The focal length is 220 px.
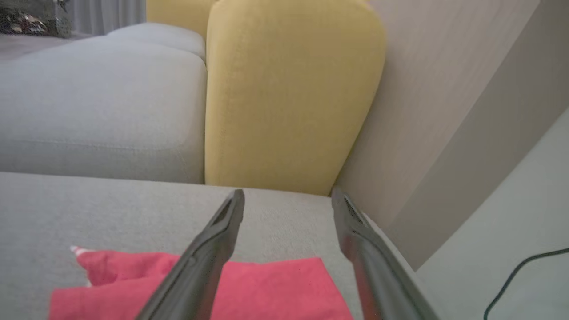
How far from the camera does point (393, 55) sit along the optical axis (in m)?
0.427

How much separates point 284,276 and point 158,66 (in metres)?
0.907

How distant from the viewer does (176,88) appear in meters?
0.679

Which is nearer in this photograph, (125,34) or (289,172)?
(289,172)

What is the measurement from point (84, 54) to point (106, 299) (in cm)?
90.6

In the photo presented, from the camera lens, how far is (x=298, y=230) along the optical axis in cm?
30.3

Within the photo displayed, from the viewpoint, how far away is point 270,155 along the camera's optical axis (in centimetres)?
43.3

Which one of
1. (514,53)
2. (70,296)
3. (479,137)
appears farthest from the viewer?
(479,137)

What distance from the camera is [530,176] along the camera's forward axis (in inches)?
15.87

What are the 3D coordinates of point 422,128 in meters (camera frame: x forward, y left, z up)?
(0.366, -0.231, 0.084)

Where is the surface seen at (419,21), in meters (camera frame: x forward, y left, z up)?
(0.375, -0.237, 0.276)

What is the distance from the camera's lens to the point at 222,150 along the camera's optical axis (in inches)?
16.64

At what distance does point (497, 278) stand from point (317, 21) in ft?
1.950

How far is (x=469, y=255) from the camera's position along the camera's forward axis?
48.9cm

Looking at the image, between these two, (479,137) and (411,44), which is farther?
(411,44)

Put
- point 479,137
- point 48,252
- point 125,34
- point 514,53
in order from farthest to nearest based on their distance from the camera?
point 125,34, point 479,137, point 514,53, point 48,252

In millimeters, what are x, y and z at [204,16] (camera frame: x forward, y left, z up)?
(2095, 789, 1578)

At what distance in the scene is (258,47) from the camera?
0.325 metres

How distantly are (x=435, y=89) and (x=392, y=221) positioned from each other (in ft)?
0.780

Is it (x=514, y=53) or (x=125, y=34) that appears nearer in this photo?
(x=514, y=53)

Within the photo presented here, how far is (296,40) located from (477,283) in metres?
0.610

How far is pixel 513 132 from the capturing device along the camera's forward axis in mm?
355

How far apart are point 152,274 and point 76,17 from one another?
3840 millimetres
